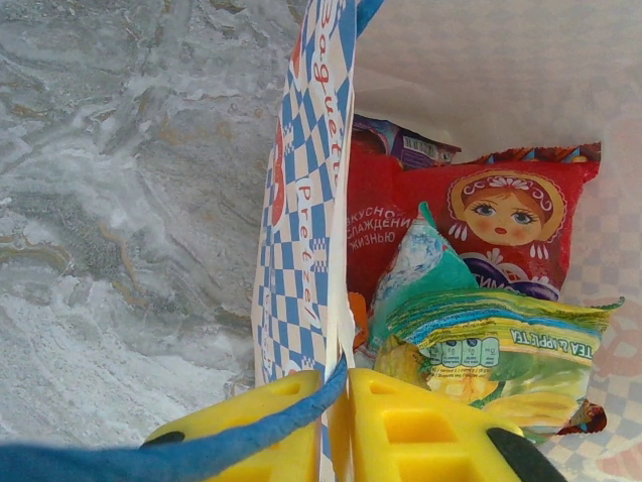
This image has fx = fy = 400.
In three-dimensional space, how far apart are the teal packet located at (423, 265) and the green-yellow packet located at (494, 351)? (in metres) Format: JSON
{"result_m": 0.058}
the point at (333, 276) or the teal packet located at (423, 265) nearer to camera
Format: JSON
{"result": "point at (333, 276)"}
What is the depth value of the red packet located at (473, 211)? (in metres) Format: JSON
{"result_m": 0.242}
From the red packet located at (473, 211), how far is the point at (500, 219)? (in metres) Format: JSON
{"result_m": 0.016}
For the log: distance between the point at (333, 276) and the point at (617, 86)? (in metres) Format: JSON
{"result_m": 0.246}
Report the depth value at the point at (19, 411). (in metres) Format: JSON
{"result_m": 0.278}
